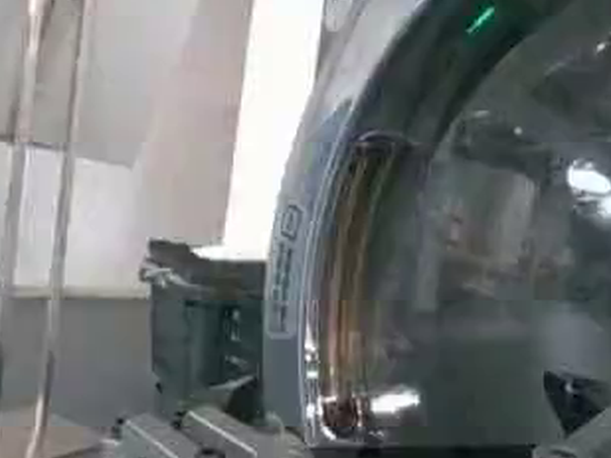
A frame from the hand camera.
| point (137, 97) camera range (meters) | 1.843 |
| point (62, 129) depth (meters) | 1.673 |
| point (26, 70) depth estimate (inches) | 60.1 |
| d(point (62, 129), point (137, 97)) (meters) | 0.247 |
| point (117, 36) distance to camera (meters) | 1.733 |
